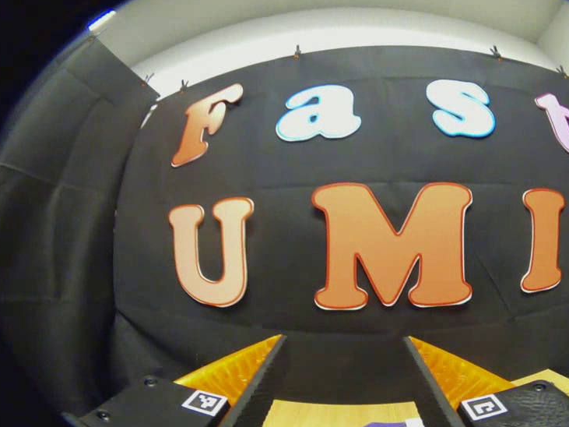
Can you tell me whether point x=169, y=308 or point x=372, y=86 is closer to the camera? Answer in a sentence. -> Comparing point x=169, y=308 and point x=372, y=86, the smaller distance from the camera belongs to point x=372, y=86.
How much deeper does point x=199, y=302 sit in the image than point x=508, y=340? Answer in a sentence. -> Subtracting the depth of point x=508, y=340 from that of point x=199, y=302 gives 14.2in.
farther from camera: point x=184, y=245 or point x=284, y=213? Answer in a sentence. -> Between point x=184, y=245 and point x=284, y=213, the object deeper in the scene is point x=184, y=245.
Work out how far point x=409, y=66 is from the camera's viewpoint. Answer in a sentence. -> In this image, the depth of point x=409, y=66 is roughly 23.8in.
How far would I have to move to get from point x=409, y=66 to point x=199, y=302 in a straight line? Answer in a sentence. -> Point x=409, y=66 and point x=199, y=302 are 42.7in apart.
